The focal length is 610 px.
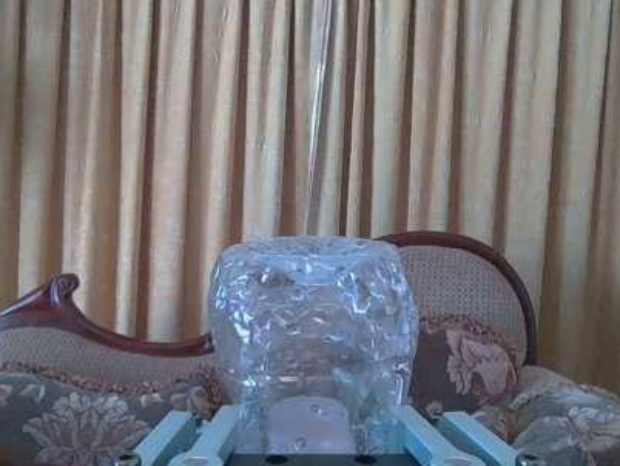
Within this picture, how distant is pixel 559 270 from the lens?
2281mm

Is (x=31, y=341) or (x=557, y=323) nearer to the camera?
(x=31, y=341)

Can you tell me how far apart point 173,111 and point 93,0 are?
0.54 metres

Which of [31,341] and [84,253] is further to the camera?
[84,253]

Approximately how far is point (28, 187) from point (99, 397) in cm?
116.1

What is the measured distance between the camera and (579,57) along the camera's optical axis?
90.45 inches

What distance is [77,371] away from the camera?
5.277ft

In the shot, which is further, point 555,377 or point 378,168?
point 378,168

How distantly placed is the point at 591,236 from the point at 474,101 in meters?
0.67

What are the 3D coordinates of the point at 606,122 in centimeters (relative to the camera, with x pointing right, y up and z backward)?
(109.4, 40.5, -230.3)

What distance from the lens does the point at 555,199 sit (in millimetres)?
2286

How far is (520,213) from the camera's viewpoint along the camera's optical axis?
2.29m

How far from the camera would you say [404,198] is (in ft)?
7.64

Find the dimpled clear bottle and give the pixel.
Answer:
(313, 341)

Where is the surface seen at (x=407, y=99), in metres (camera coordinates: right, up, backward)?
(0.366, 0.500, -2.320)

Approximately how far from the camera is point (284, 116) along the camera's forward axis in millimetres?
2277

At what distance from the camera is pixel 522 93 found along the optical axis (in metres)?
2.31

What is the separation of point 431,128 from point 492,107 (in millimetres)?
239
